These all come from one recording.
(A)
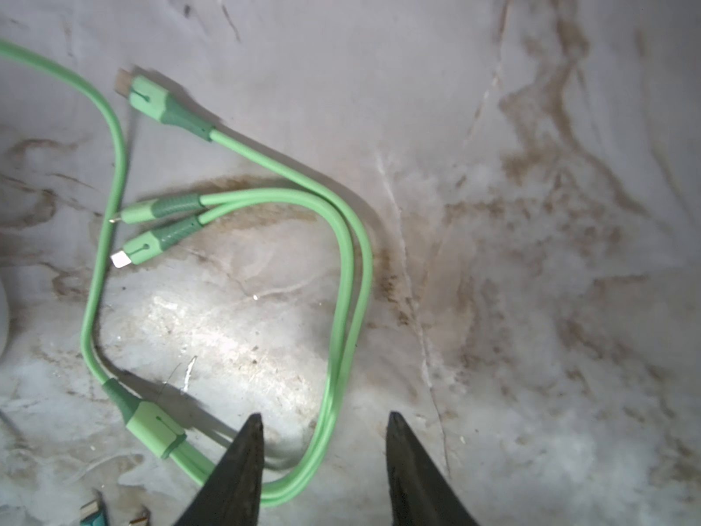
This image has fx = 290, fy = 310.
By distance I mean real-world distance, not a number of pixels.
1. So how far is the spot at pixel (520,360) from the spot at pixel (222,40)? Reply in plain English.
Just about 0.155 m.
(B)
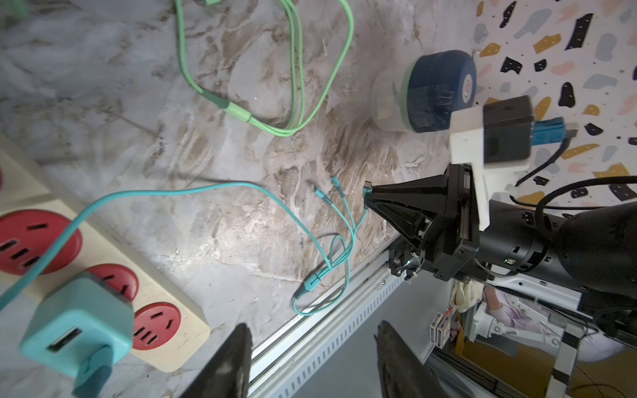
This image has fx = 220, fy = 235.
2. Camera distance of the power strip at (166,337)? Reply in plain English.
It's 0.180 m away.
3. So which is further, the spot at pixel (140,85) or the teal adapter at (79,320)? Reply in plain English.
The spot at pixel (140,85), I'd say.
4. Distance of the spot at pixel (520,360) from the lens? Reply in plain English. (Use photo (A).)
0.119 m from the camera.
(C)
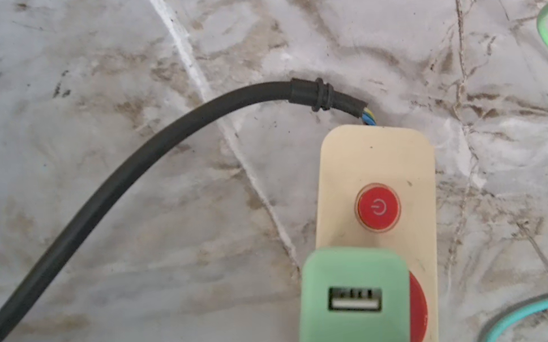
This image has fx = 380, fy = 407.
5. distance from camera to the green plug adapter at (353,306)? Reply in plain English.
Close to 0.091 m.
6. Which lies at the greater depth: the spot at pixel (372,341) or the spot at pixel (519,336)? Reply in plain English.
The spot at pixel (519,336) is further away.
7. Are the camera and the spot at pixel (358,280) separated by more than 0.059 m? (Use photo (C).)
Yes
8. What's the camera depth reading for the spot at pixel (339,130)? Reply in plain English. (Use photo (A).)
Approximately 0.105 m.
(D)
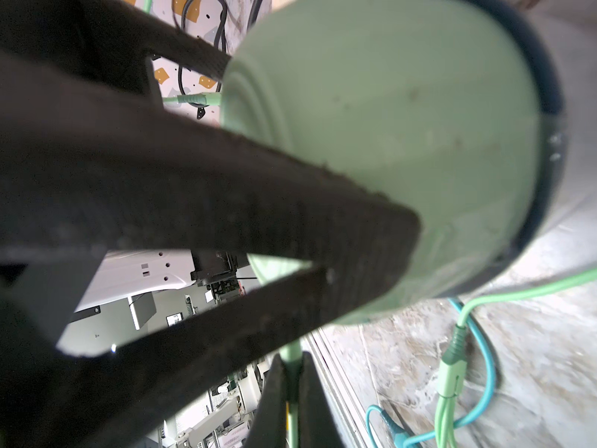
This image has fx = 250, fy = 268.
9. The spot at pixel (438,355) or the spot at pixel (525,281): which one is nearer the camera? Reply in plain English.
Going with the spot at pixel (525,281).
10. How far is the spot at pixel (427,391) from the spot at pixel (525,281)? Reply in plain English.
My estimate is 0.115 m.
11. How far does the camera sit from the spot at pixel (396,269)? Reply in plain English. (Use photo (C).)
Estimated at 0.092 m.
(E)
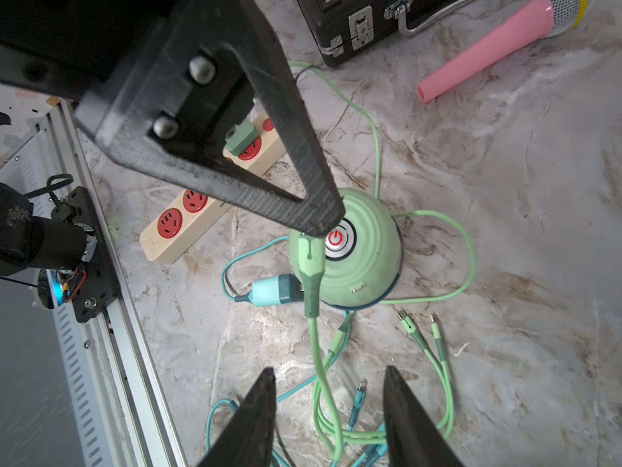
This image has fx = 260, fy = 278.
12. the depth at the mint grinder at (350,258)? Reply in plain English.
0.168 m, roughly.
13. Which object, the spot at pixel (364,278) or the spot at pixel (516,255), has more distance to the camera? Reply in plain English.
The spot at pixel (516,255) is farther.
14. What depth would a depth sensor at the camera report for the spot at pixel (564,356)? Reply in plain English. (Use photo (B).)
Its depth is about 0.559 m.
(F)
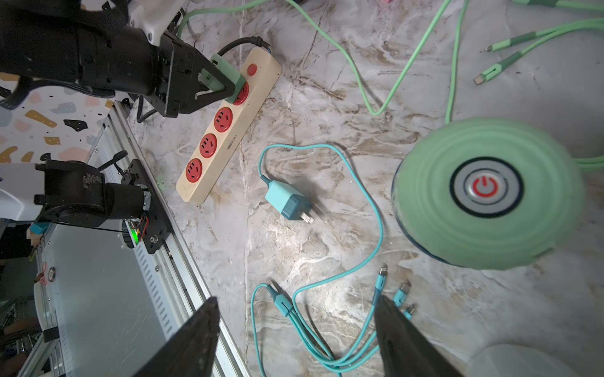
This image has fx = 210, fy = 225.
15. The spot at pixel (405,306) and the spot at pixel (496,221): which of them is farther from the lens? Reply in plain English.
I think the spot at pixel (405,306).
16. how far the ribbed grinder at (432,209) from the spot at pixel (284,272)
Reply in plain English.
It comes to 0.206 m.
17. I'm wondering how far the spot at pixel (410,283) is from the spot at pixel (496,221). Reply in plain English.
~0.133 m
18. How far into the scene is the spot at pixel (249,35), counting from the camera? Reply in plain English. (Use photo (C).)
It's about 0.185 m away.
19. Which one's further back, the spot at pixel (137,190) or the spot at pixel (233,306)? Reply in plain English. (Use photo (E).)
My answer is the spot at pixel (137,190).
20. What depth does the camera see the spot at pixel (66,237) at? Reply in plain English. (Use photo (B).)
Looks like 0.130 m.
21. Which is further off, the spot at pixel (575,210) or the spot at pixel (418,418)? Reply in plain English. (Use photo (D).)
It's the spot at pixel (418,418).
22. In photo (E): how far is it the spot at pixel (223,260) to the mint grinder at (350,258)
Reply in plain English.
~0.217 m
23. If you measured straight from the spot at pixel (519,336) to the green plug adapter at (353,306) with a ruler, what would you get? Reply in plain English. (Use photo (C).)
Estimated: 0.109 m.
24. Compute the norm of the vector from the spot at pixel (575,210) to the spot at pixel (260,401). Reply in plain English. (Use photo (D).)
0.127 m
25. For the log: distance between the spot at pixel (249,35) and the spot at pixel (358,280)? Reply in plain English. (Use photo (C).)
Approximately 0.129 m.
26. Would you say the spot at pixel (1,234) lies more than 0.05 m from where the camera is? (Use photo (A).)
Yes
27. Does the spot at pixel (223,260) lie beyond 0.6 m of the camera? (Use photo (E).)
No
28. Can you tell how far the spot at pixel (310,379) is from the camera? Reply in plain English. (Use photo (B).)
Close to 0.365 m.
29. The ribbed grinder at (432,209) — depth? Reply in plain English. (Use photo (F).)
Depth: 0.115 m.
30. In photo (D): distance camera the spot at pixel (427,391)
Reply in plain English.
The camera is 0.186 m from the spot at pixel (427,391).
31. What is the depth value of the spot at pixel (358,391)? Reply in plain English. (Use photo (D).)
Approximately 0.285 m.
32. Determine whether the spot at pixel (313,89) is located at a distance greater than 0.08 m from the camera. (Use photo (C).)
Yes
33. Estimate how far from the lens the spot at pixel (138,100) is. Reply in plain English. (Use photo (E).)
About 0.081 m.
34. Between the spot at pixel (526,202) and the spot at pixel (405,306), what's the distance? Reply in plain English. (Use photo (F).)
I get 0.153 m.
